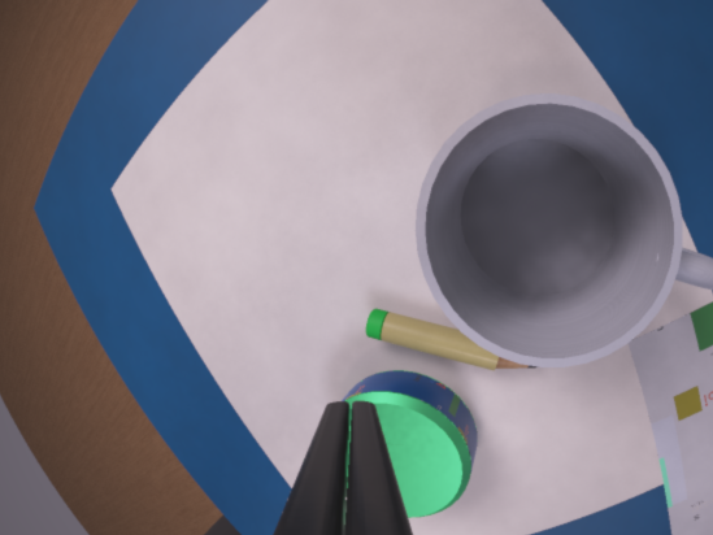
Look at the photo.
Input: Figure out the three-component gripper-frame offset to the mug at (553, 231).
A: right: 4 inches, down: 1 inch and forward: 3 inches
B: left: 4 inches, up: 1 inch and forward: 3 inches
C: right: 4 inches, up: 1 inch and forward: 3 inches
D: left: 4 inches, down: 1 inch and forward: 3 inches
Output: C
Input: Measure the sideways offset of point (144, 209) from the jaws.
A: right: 6 inches
B: left: 6 inches
Output: B
Input: tcp to the marker at (433, 340) along the approach axis, how far
A: 3 inches
B: 17 inches
C: 9 inches
D: 5 inches
Output: A
Input: Guess how far the can at (422, 436) is from the lens.
A: 16 inches
B: 8 inches
C: 4 inches
Output: B
